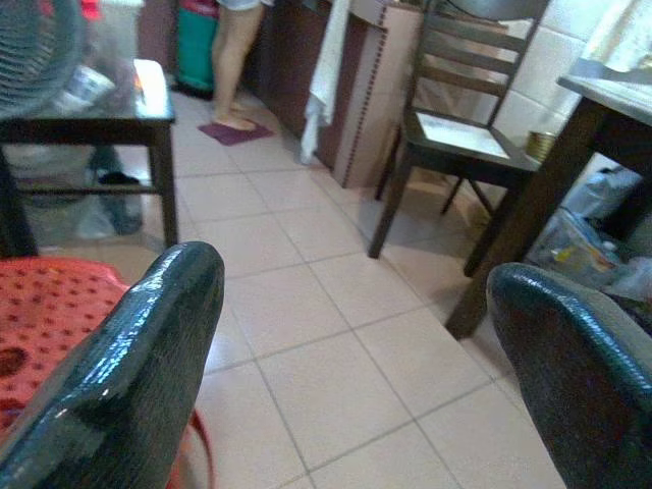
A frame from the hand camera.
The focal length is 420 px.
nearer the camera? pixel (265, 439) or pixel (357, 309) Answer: Pixel (265, 439).
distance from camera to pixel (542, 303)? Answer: 3.2 inches.
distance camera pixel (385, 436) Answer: 34.6 inches.
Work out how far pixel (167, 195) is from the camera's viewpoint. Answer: 39.5 inches.
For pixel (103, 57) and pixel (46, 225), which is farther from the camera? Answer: Pixel (46, 225).
